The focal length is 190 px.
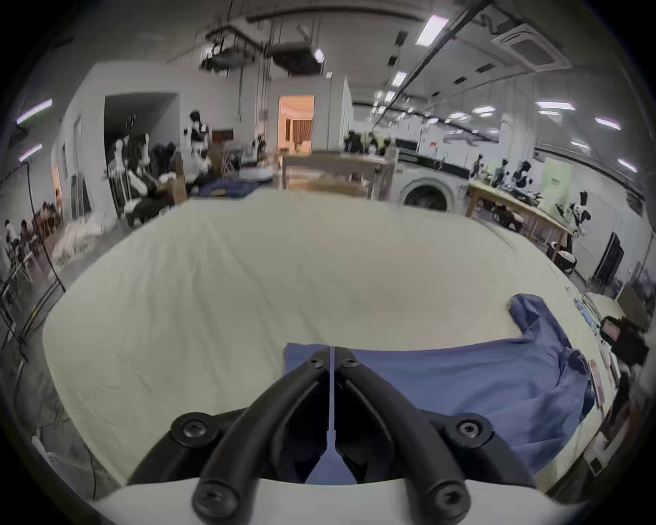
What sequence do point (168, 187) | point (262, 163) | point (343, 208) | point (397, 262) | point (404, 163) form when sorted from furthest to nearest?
point (262, 163) > point (168, 187) > point (404, 163) > point (343, 208) > point (397, 262)

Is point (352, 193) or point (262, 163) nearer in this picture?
point (352, 193)

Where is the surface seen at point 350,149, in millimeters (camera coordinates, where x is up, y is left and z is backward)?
(1538, -300, -2334)

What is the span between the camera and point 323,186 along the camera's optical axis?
5.427 ft

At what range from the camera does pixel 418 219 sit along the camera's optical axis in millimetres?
727

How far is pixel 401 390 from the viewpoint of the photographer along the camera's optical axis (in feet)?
0.641

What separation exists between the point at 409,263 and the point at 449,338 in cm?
21.8

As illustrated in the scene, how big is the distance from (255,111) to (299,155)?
494.3 cm

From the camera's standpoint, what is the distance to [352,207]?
760mm

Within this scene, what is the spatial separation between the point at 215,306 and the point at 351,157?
1.355 metres

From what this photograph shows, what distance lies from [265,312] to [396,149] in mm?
1304

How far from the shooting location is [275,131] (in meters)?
5.081

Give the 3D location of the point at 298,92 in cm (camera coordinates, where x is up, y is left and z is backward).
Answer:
(514.1, 90.7, -435.8)

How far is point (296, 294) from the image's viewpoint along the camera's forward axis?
0.326 metres

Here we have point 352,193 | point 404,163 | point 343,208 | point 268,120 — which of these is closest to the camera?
point 343,208

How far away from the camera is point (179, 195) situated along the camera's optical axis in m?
2.173

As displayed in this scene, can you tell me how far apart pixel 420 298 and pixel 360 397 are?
1.034ft

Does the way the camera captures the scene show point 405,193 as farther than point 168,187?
No

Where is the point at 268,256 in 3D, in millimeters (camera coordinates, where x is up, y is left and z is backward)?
(13, 129, -410)

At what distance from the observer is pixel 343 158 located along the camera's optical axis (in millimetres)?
1259

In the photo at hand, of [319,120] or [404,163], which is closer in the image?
[404,163]

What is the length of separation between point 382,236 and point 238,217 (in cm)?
45.4

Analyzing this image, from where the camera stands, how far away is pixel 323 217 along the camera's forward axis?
62.6 centimetres
